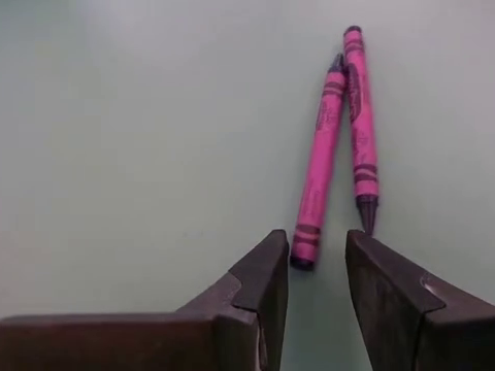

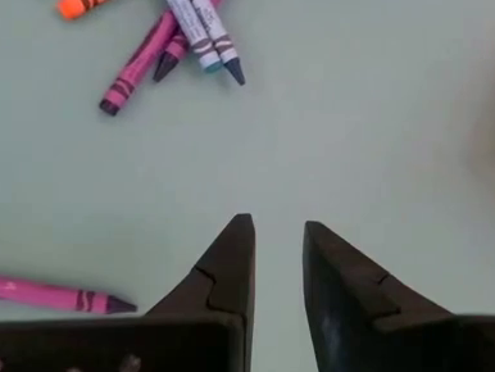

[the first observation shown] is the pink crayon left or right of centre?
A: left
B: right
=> B
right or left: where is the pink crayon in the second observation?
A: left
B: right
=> A
